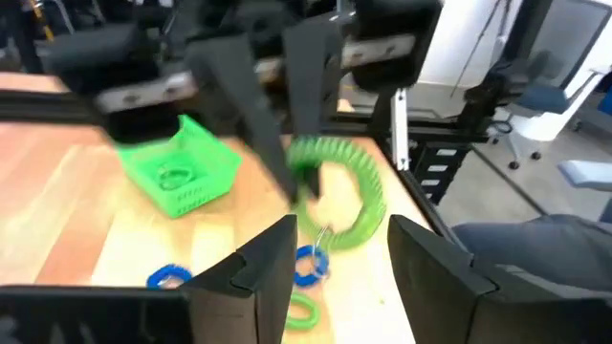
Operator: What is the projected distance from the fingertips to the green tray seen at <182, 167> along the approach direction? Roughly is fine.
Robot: 13 in
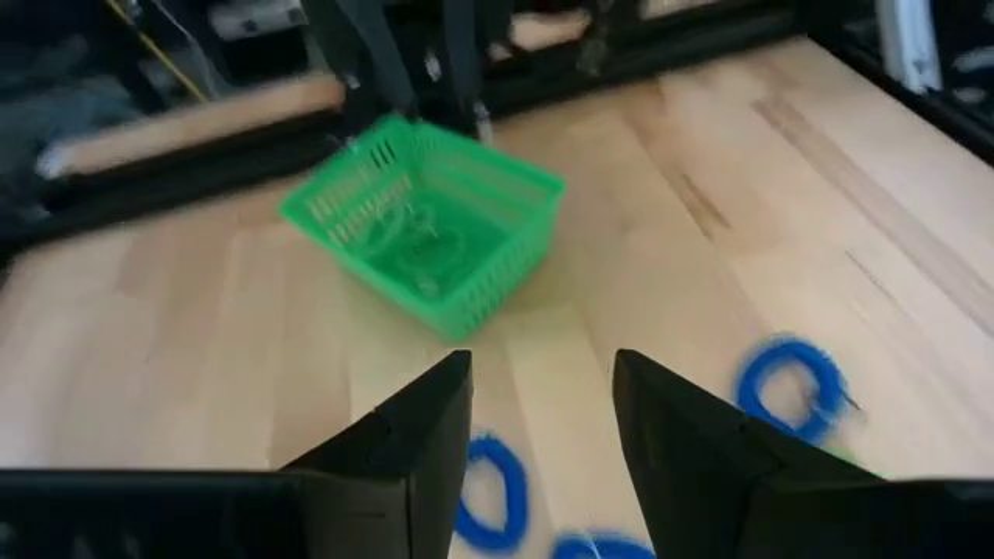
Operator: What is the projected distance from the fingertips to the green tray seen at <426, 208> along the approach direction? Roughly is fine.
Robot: 10 in
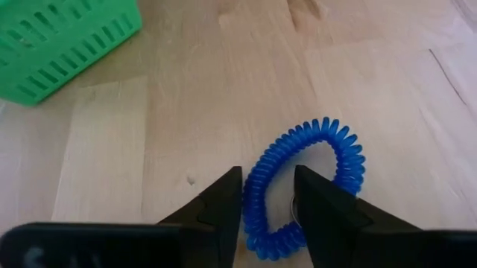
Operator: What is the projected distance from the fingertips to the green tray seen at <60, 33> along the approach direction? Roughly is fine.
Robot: 2 in
